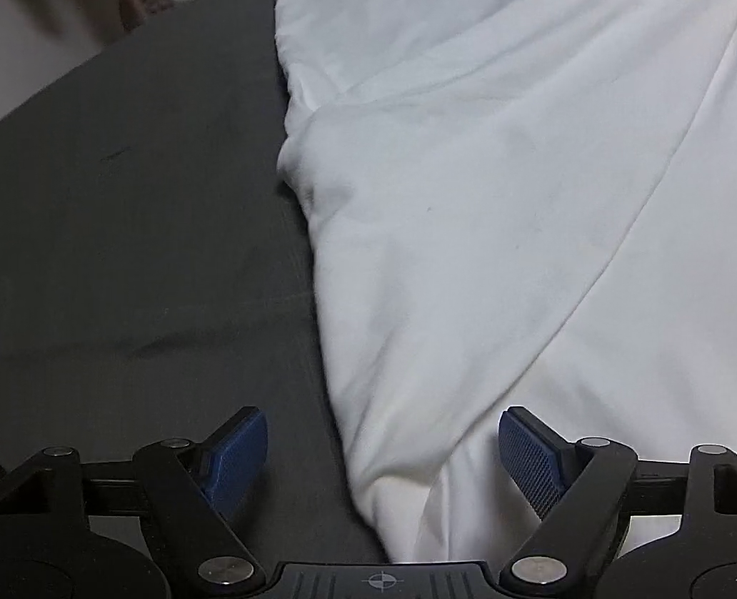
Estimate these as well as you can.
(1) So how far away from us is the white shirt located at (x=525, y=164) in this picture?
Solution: About 26.2 cm.
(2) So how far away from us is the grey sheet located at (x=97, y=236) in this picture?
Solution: About 33.5 cm.
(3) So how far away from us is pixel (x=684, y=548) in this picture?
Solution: About 6.0 cm.
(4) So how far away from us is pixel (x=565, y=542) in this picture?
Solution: About 6.8 cm.
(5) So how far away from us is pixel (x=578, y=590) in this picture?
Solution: About 6.0 cm.
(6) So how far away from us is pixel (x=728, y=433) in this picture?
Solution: About 16.9 cm.
